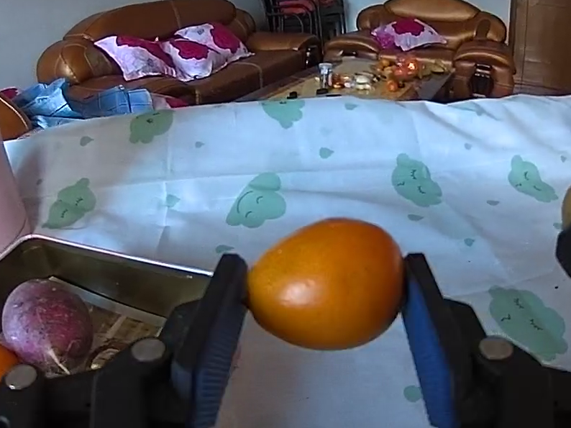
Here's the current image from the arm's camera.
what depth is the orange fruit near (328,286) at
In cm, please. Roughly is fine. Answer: about 10 centimeters
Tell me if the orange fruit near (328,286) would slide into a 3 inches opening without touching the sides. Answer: yes
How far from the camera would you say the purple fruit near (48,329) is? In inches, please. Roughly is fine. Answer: about 7 inches
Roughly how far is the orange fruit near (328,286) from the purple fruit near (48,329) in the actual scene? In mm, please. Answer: about 164 millimeters
